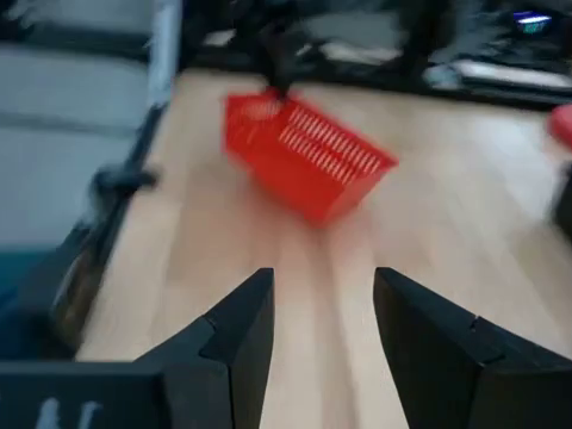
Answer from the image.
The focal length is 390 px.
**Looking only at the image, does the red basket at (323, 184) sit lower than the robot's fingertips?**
Nope.

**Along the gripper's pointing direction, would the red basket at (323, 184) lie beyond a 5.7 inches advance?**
Yep.

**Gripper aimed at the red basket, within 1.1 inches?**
Nope.

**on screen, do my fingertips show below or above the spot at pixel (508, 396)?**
Above.

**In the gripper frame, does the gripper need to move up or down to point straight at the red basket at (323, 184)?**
Down.

